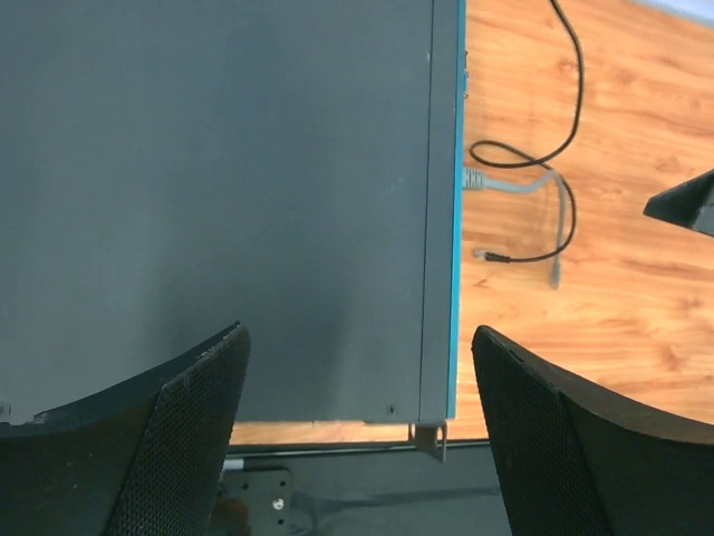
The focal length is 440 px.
Looking at this photo, what's the depth of the spot at (559, 54)?
A. 672 mm B. 394 mm
A

How far from the camera would you say the spot at (64, 329) is?
A. 166 mm B. 45 mm C. 86 mm
A

Is the camera closer to the spot at (9, 408) than to the spot at (673, 109)?
A. Yes B. No
A

What's the distance from my viewpoint to the spot at (655, 124)?
A. 720 mm B. 1296 mm
A

What's the distance from my viewpoint to the spot at (121, 359)?
A. 282 mm B. 171 mm
B

Depth reading at the spot at (654, 434)?
A. 267 mm B. 61 mm C. 128 mm D. 558 mm
B

Based on this photo, what's the distance between the spot at (655, 124) and the spot at (654, 434)?
A. 556 mm B. 840 mm C. 1920 mm D. 1270 mm
B

